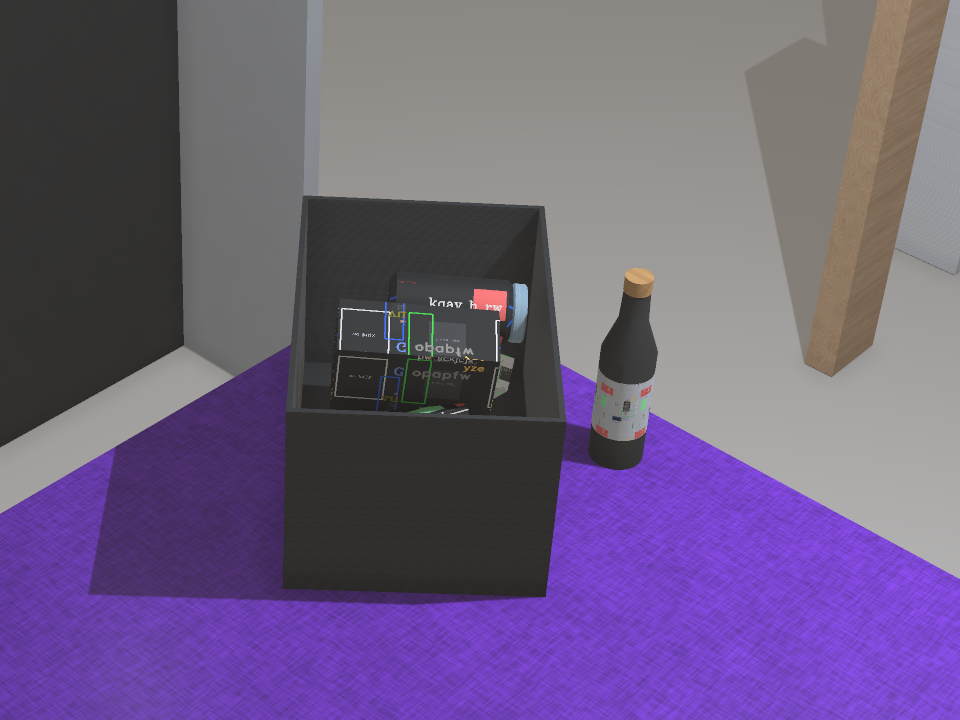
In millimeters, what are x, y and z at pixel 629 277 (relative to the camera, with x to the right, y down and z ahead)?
(152, -84, 2081)

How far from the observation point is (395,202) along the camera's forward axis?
7.181 feet

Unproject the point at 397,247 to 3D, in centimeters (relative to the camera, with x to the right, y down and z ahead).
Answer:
(-9.0, -12.2, 222.3)

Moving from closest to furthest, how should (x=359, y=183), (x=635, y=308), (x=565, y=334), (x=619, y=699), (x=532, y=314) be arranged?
(x=619, y=699) → (x=635, y=308) → (x=532, y=314) → (x=565, y=334) → (x=359, y=183)

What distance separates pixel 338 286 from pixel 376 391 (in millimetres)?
266

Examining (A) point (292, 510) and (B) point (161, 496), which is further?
(B) point (161, 496)

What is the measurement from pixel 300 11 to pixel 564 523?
1313 millimetres

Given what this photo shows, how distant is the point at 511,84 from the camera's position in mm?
4663

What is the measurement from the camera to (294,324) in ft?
6.539

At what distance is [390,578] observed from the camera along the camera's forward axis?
2005 mm

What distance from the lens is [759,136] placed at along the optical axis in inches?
179.02

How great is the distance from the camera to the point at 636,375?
83.58 inches

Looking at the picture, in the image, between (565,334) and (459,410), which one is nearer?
(459,410)

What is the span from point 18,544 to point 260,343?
157.8 centimetres

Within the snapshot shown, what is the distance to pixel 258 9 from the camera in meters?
3.224

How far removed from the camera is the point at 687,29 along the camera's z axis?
4.951 meters

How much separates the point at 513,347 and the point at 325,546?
1.395 feet
